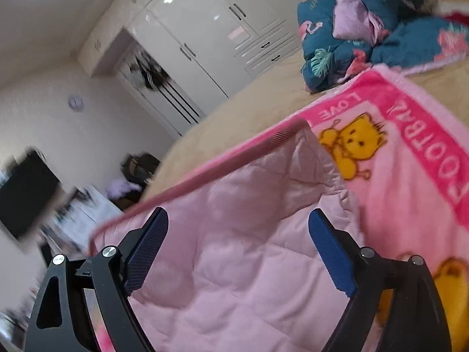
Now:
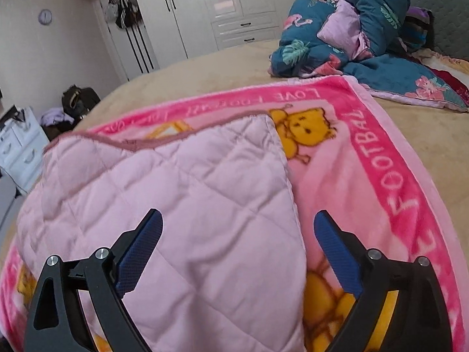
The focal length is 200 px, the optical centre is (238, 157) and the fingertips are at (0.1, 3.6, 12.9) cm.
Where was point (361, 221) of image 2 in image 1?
[427, 221]
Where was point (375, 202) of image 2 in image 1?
[437, 197]
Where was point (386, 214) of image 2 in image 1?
[449, 206]
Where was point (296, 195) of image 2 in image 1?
[365, 214]
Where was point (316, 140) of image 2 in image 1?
[371, 151]
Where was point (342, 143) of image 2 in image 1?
[396, 145]
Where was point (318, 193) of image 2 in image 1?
[385, 206]
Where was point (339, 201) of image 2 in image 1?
[404, 207]
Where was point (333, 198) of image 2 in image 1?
[398, 207]
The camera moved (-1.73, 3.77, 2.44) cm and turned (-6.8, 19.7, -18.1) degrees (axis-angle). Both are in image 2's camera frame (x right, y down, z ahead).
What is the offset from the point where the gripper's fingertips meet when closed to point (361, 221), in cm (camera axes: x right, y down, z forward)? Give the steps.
In image 1: (427, 221)
Lens distortion: too large to triangulate
Depth by eye ≈ 21.1 cm
Right of the camera ≈ 15.7 cm
Down from the camera ≈ 8.1 cm
From the fingertips = (right, down, depth) - fingertips = (15.7, 8.1, 21.1) - (0.1, 3.6, 12.9) = (15.6, 4.5, 8.2) cm
Would closing now pinch that exact spot? no
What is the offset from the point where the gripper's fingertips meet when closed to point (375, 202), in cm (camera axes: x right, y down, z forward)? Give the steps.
In image 1: (437, 197)
Lens distortion: too large to triangulate
Depth by eye ≈ 22.4 cm
Right of the camera ≈ 18.9 cm
Down from the camera ≈ 6.1 cm
From the fingertips = (right, down, depth) - fingertips = (18.9, 6.1, 22.4) - (0.1, 3.6, 12.9) = (18.8, 2.5, 9.5) cm
Would closing now pinch that exact spot? no
